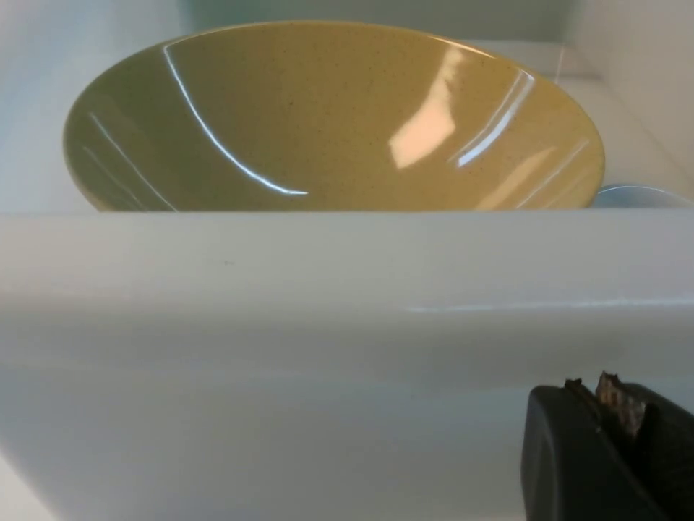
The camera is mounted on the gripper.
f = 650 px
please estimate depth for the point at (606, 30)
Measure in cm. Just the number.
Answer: 51.8
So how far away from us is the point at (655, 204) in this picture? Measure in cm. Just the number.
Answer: 34.8
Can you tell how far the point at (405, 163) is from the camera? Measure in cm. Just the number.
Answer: 36.0
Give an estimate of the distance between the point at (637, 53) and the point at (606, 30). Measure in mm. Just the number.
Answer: 54
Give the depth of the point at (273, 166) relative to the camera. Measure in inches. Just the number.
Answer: 14.0
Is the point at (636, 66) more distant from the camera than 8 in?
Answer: yep
